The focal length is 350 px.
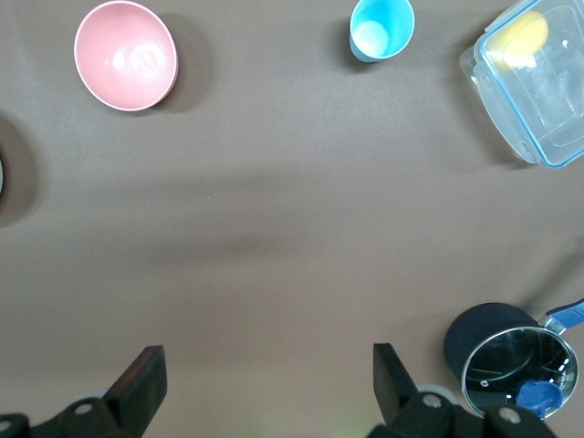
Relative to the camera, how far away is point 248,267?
1.919 ft

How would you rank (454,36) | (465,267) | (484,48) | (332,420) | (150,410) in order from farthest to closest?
(332,420)
(465,267)
(454,36)
(484,48)
(150,410)

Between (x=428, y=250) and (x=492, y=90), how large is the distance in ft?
0.819

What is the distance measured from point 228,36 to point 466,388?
0.654 m

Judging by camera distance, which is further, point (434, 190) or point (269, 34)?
point (434, 190)

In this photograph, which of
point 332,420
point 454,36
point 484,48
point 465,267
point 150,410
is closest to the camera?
point 150,410

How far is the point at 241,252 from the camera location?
57.9 centimetres

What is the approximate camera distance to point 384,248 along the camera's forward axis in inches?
22.52

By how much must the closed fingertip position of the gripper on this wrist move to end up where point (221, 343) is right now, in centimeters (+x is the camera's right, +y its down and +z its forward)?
(-11.8, 15.7, 45.7)

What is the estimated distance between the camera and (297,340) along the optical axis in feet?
2.019

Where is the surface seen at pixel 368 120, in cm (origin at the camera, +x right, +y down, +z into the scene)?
(11.0, -14.9, 52.7)

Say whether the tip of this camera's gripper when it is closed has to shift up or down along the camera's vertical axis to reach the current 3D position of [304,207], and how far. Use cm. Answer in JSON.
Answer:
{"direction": "up", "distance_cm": 8.0}

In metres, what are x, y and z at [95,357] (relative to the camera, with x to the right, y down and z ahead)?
(-0.361, 0.248, 0.635)

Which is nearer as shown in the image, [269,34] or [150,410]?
[150,410]

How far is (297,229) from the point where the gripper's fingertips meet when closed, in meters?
0.407

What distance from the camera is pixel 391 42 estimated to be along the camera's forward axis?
19.34 inches

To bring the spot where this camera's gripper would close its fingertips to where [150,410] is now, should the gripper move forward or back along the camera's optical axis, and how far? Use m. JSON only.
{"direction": "back", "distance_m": 0.031}

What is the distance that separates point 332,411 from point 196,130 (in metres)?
0.549

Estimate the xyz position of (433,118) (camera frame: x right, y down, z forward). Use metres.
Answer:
(0.208, -0.152, 0.523)

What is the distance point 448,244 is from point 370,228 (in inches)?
5.08

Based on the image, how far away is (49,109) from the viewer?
534mm

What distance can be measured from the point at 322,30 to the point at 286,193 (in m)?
0.241

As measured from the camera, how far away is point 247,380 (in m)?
0.638

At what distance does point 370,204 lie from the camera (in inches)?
21.89

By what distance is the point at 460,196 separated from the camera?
549 millimetres

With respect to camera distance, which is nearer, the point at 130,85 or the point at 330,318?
the point at 130,85

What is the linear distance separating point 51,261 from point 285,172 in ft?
1.392
